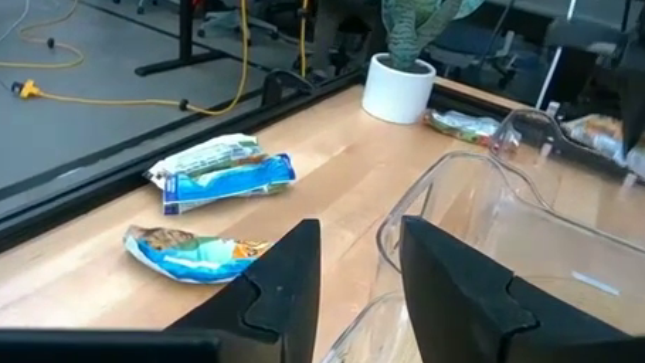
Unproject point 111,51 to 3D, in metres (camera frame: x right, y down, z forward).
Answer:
(-1.508, -0.926, 3.174)

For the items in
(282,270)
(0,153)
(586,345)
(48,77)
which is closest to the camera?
(586,345)

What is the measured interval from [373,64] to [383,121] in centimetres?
8.3

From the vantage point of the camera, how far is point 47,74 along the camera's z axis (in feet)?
8.870

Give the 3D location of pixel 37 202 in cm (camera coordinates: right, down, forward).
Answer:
(-23.1, 1.7, 36.4)

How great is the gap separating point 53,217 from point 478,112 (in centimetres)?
60.7

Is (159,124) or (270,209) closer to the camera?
(270,209)

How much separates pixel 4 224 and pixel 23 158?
1.955 meters

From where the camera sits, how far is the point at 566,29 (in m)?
0.352

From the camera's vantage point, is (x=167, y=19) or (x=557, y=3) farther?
(x=167, y=19)

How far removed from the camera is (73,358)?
35 millimetres

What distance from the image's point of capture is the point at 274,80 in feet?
2.187

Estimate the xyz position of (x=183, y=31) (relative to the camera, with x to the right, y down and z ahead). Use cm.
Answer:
(-98.7, -106.2, 317.3)

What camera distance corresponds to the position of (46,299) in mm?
309

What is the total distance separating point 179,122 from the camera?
245.7cm

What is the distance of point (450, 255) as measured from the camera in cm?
8.3

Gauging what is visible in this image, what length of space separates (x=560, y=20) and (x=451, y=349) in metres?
0.359

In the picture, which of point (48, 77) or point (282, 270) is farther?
point (48, 77)

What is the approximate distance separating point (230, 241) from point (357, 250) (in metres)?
0.115

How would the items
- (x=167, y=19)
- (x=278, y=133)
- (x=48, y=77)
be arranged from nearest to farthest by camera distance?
(x=278, y=133) < (x=48, y=77) < (x=167, y=19)

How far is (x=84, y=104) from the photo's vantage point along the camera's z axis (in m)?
2.466

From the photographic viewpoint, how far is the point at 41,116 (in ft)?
7.466

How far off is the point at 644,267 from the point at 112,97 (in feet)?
8.807
